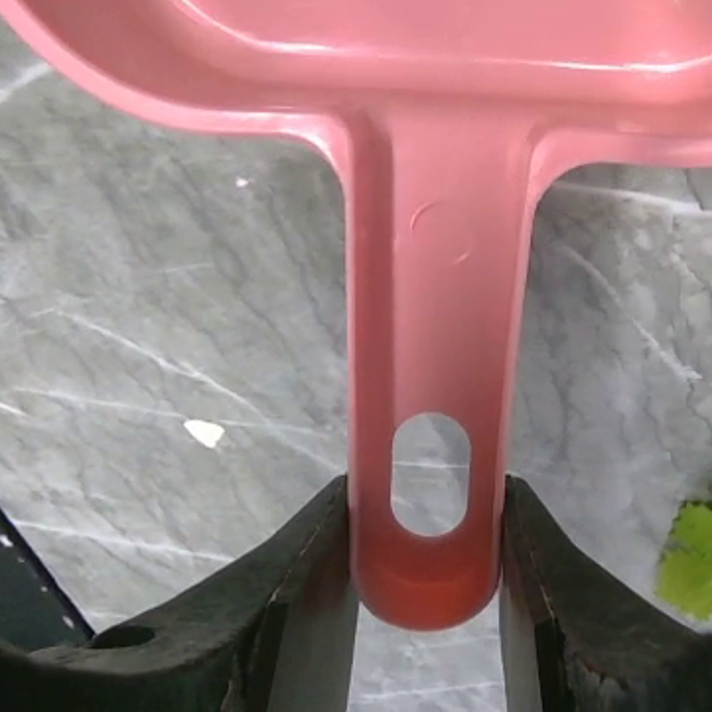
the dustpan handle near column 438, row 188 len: 8.6 cm.
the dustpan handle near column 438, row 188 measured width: 2.6 cm.
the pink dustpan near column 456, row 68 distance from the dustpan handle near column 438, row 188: 3.0 cm.
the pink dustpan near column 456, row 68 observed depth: 13.0 cm.
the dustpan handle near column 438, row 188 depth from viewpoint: 11.3 cm.
